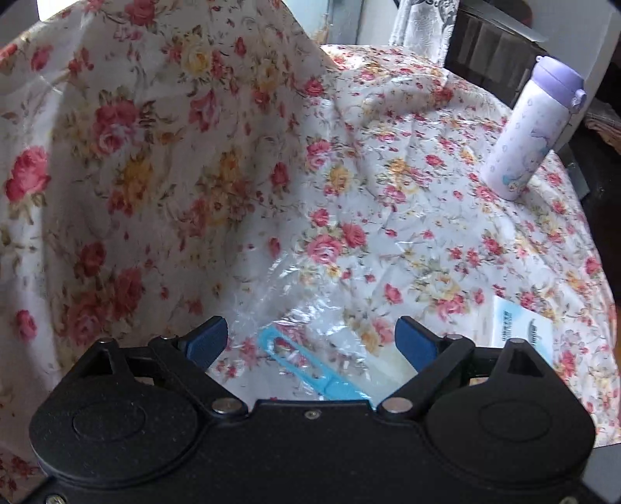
The floral tablecloth at (408, 186) — depth in mm? Roughly is fine.

About 271 millimetres.

How far away does the lilac-capped bottle at (532, 128) sit from the point where this was shot in mm? Roughly is fine.

About 211 millimetres.

If I'm looking through this camera, how far away is the light-blue clip strip at (307, 368) in mm? Roughly is fine.

About 171 millimetres.

From where the camera sits, does the cloth-draped hump at (128, 155) lie nearer than the white tissue pack at (520, 330)? Reply YES or NO.

YES.

What's the camera depth reading for point (298, 278) in mm? Roughly is fine.

About 209 millimetres.

Is point (243, 77) nearer than 70 millimetres to the camera or not? Reply YES or NO.

NO.

Which has the larger depth value, point (69, 296) or point (198, 313)?

Point (198, 313).

hey which is further back, point (271, 198) or point (517, 80)

Point (517, 80).

